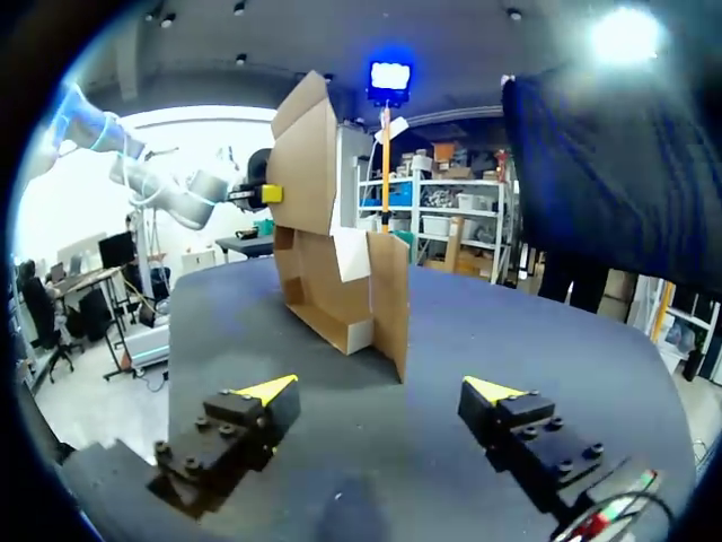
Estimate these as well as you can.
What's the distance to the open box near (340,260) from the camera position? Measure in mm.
around 222 millimeters
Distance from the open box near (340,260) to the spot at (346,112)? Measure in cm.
around 408.1 centimeters
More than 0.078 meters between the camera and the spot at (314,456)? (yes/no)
yes
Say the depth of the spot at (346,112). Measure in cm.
around 306.5 centimeters
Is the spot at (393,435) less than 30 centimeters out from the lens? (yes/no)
yes
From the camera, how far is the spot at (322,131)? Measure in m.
around 0.179 meters
